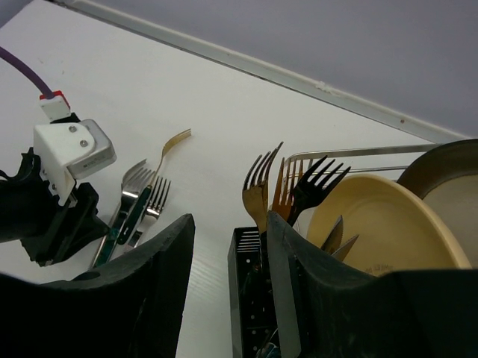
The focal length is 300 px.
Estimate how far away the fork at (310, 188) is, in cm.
23.0
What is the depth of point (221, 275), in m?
0.372
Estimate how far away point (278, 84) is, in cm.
50.8
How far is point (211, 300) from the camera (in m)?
0.361
